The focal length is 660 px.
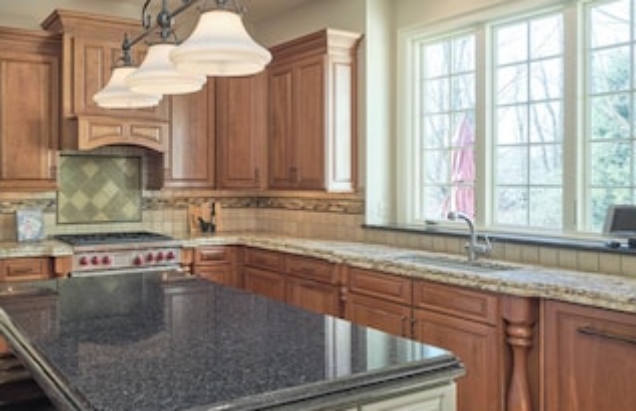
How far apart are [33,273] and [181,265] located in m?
1.10

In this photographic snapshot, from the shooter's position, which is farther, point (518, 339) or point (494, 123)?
point (494, 123)

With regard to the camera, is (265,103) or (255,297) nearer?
(255,297)

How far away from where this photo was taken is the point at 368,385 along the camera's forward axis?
1569mm

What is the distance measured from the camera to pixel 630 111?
377 cm

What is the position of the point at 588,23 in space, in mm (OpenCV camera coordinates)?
(1417, -975, 3951)

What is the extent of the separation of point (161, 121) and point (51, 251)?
1.33 meters

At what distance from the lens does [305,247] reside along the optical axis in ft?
14.6

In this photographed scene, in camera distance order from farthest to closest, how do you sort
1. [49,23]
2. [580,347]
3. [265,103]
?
[265,103], [49,23], [580,347]

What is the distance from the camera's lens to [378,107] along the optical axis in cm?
491

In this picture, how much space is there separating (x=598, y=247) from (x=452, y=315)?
786 mm

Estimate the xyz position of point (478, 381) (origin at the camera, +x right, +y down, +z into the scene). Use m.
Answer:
(0.74, 0.85, 3.31)

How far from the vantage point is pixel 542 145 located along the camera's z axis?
4.14 metres

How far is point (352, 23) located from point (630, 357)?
304 cm

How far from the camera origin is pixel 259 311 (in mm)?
2260

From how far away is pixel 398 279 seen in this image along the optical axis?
3716mm

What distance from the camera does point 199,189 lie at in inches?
207

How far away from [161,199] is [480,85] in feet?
8.25

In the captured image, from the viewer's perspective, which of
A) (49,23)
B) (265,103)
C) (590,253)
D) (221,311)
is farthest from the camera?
(265,103)

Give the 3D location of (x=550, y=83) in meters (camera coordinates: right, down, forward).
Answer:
(1.29, -0.69, 4.13)

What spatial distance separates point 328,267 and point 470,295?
3.78 feet

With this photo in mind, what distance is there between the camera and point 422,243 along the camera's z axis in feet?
14.6

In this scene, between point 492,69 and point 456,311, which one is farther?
point 492,69
